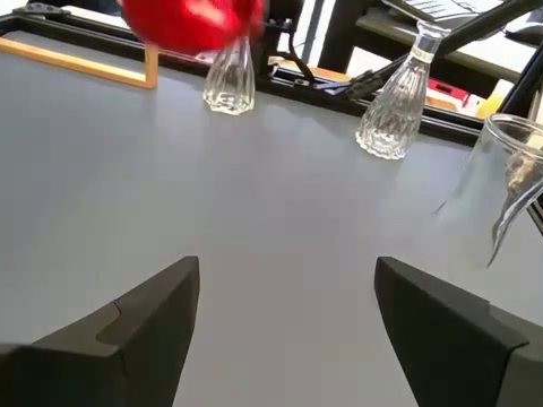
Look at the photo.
> Estimate the real-world distance between the spot at (177, 118) and the spot at (140, 193).
(A) 3.6 inches (B) 5.7 inches
(B) 5.7 inches
> What is the true 3D distance from the spot at (405, 207) to the spot at (32, 129)?
(A) 14.9 inches (B) 21.1 inches
(A) 14.9 inches
> The spot at (164, 92) or the spot at (140, 193), which one's closer?
(A) the spot at (140, 193) (B) the spot at (164, 92)
(A) the spot at (140, 193)
> distance camera the spot at (32, 129)
(A) 20.5 inches (B) 13.5 inches (C) 8.9 inches
(B) 13.5 inches
> The spot at (540, 100) or the spot at (405, 207), which one's closer?
(A) the spot at (405, 207) (B) the spot at (540, 100)
(A) the spot at (405, 207)
> From where this photo was taken, how far away is the spot at (177, 118)?
(A) 23.9 inches (B) 16.5 inches (C) 11.4 inches (D) 34.8 inches
(B) 16.5 inches
> What's the camera's distance to the spot at (74, 295)?
(A) 1.6 inches (B) 2.8 inches (C) 4.9 inches (D) 8.7 inches
(D) 8.7 inches
